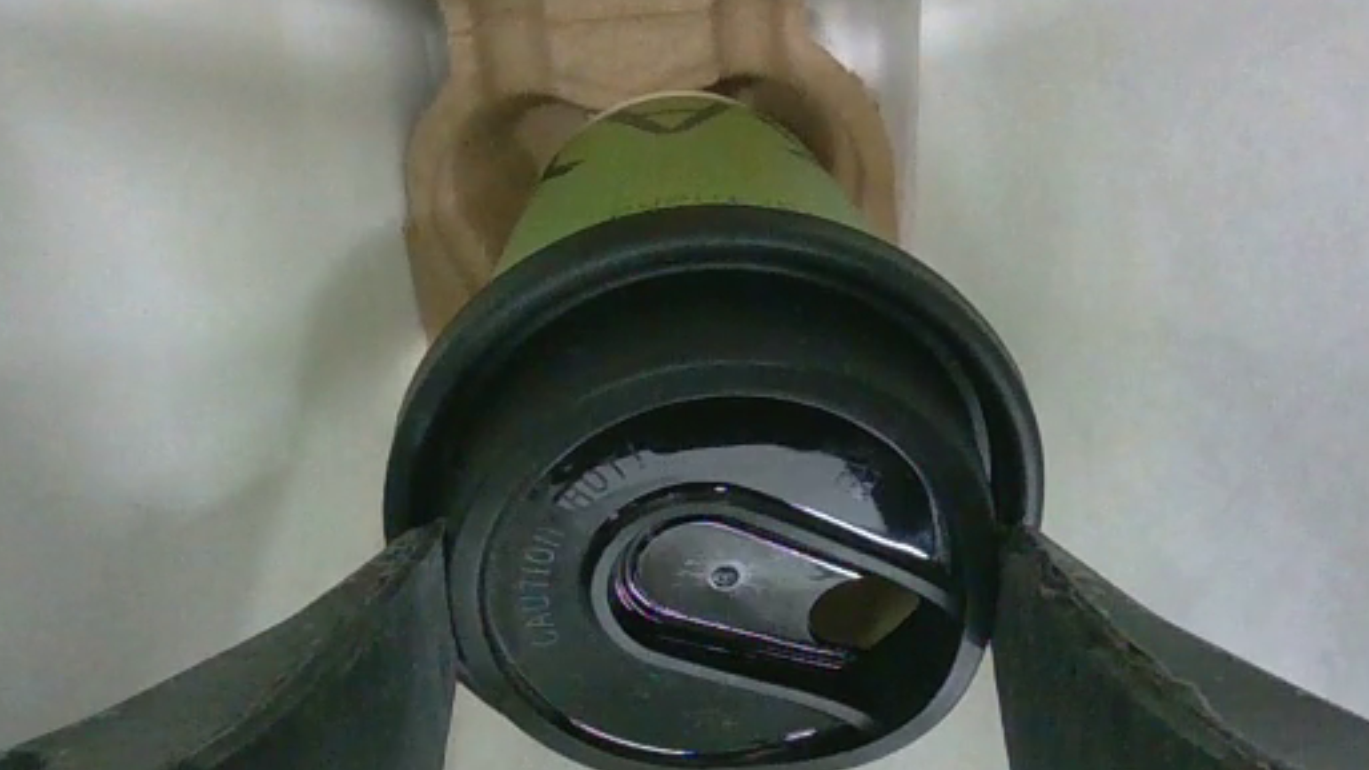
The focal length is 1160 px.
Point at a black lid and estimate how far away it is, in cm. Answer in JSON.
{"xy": [717, 459], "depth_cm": 13.4}
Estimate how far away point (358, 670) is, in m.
0.102
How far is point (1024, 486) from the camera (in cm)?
14.7
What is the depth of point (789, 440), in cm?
13.4
